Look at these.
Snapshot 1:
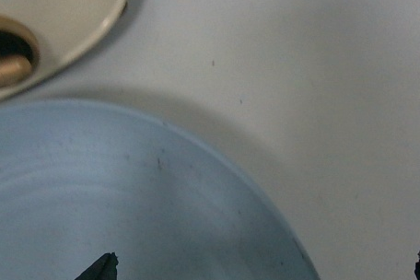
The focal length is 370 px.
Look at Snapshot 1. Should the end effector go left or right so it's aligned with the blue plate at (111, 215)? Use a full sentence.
The side of the gripper that the blue plate at (111, 215) is on is the left.
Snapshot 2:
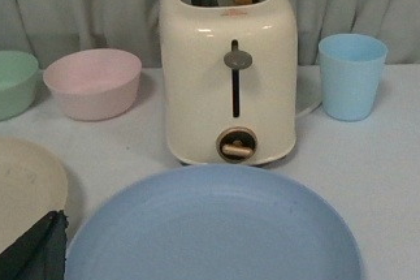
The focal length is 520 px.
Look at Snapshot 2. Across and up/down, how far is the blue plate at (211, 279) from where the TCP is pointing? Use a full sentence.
The planar move that aligns the end effector with the blue plate at (211, 279) is 1.2 cm to the left and 25.7 cm down.
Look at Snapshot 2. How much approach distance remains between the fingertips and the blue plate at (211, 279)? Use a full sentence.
Only counting the approach direction, the blue plate at (211, 279) is forward of the fingertip plane by 20.4 cm.
